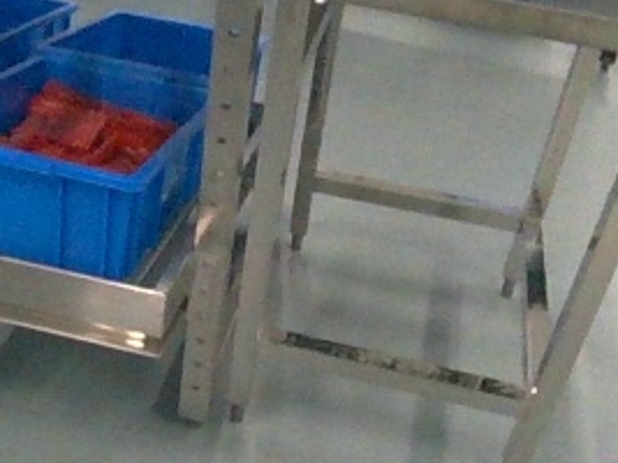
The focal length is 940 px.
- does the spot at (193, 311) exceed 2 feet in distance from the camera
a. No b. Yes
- b
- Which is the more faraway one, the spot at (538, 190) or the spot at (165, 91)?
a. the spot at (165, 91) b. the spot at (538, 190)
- b
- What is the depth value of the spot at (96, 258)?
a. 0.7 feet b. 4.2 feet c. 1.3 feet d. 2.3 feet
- b
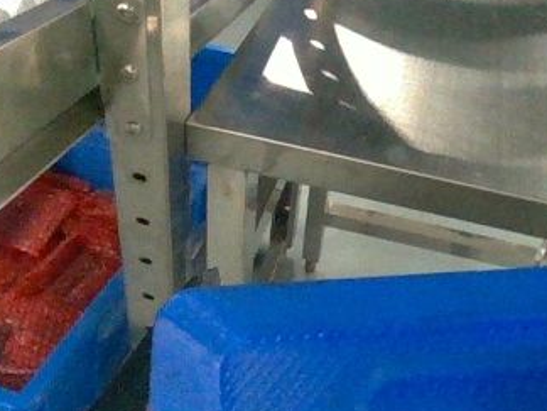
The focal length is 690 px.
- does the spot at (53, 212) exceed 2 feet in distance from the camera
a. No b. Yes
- b
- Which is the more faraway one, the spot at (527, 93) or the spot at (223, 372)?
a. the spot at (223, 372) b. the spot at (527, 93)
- b
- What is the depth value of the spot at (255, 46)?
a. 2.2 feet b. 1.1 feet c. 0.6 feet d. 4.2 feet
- a
